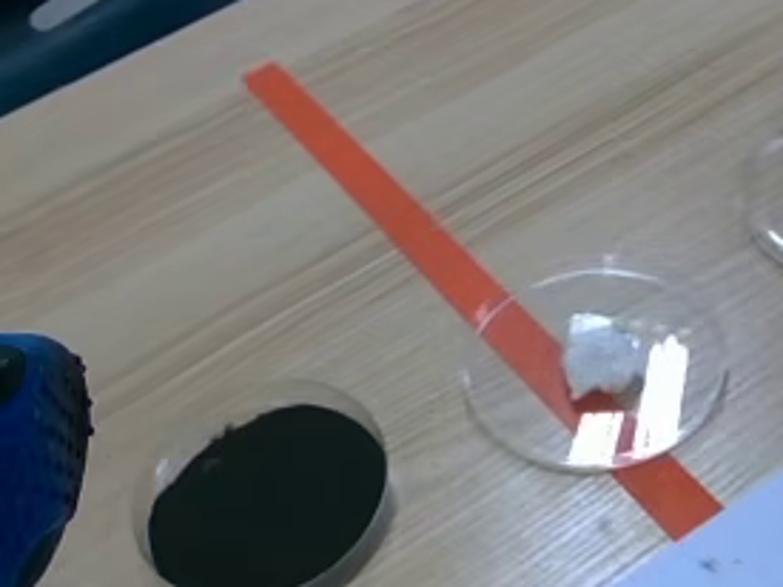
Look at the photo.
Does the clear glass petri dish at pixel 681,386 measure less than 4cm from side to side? No
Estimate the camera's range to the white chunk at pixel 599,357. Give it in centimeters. About 38.7cm
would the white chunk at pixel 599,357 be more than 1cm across Yes
